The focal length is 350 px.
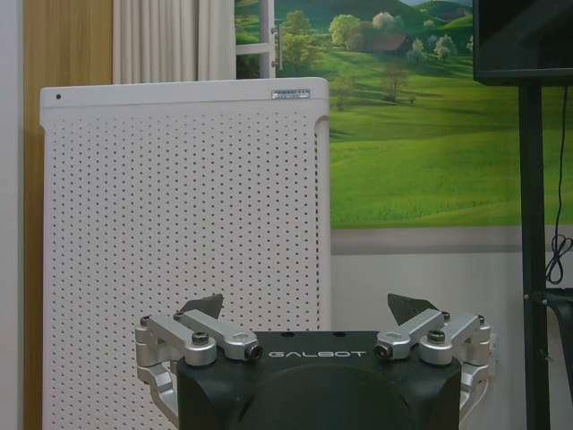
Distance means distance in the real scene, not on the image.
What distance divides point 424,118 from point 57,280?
1.092 m

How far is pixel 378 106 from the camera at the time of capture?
114.8cm

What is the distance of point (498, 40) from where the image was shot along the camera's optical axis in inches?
34.05

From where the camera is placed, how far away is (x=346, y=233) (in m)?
1.153

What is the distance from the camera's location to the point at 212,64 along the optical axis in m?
1.033

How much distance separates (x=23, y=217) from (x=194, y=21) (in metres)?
0.737

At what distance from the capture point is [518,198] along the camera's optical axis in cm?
111.3

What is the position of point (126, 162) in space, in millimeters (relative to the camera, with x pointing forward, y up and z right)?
(653, 109, -299)

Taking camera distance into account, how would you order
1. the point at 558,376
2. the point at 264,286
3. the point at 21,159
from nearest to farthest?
the point at 264,286 → the point at 21,159 → the point at 558,376

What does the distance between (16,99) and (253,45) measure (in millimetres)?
729

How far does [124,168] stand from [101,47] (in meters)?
0.578

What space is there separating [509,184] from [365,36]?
0.667 metres

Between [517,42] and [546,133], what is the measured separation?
38.8 cm

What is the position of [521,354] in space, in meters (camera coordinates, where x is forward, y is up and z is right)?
(1.108, -0.421, 0.740)

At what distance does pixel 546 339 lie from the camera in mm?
958

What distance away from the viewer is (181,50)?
1046 mm

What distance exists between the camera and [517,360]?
43.64 inches

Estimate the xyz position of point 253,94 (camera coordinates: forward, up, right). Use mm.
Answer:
(641, 231, -62)

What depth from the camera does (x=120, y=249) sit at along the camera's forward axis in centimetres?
65.2

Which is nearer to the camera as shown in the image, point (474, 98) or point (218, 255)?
point (218, 255)

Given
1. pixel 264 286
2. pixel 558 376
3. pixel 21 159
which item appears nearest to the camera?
pixel 264 286

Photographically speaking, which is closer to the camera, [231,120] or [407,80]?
[231,120]

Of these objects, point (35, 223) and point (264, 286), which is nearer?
point (264, 286)
